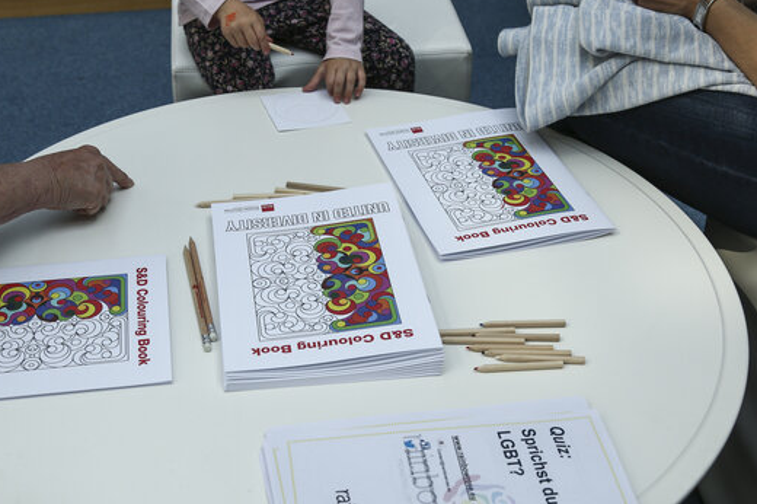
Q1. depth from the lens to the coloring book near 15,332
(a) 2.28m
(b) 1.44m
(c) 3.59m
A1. (b) 1.44m

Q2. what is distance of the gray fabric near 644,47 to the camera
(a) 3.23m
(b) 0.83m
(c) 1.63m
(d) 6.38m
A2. (c) 1.63m

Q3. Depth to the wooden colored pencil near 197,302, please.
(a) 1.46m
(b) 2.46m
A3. (a) 1.46m

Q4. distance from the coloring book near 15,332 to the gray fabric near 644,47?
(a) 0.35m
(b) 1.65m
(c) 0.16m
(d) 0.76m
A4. (d) 0.76m

